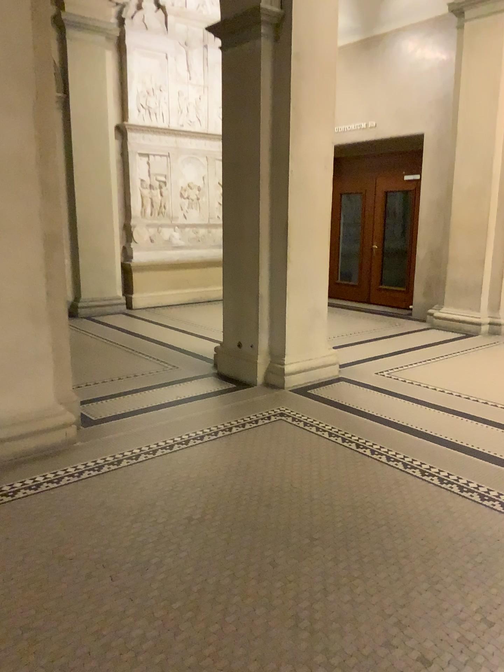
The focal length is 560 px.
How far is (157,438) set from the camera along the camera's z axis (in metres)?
3.81

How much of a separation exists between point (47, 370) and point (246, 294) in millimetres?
1918

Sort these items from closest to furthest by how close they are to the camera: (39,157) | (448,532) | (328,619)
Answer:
1. (328,619)
2. (448,532)
3. (39,157)

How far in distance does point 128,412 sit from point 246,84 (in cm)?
286

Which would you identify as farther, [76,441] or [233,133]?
[233,133]

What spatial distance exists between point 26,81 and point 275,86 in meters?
2.09

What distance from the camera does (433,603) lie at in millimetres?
2213

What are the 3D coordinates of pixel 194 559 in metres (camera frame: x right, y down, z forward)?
(-0.25, 1.03, 2.49)

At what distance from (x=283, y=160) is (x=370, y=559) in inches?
133

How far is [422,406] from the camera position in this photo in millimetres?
4461

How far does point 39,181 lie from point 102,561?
2.30m

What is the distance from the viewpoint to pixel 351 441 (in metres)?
3.82

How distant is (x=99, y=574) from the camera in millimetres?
2373

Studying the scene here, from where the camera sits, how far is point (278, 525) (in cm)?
278

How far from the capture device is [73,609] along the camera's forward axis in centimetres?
217

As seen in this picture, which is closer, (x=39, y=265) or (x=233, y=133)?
(x=39, y=265)

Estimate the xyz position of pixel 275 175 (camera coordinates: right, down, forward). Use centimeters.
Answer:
(21, -131, 480)

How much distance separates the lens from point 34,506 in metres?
2.92

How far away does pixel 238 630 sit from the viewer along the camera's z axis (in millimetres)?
2068

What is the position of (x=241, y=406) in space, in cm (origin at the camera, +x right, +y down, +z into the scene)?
(-8, 62, 444)

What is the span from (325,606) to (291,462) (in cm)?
134

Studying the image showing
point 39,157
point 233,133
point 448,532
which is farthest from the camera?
point 233,133
